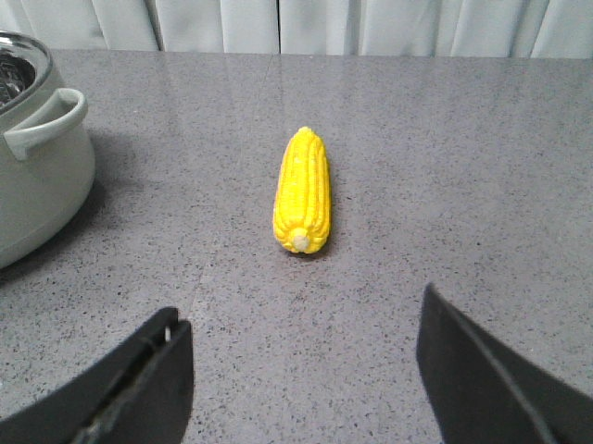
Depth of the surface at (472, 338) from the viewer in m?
0.090 m
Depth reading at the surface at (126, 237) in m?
0.419 m
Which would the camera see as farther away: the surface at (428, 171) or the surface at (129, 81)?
The surface at (129, 81)
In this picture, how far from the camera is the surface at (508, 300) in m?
0.358 m
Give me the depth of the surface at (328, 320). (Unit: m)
0.346 m
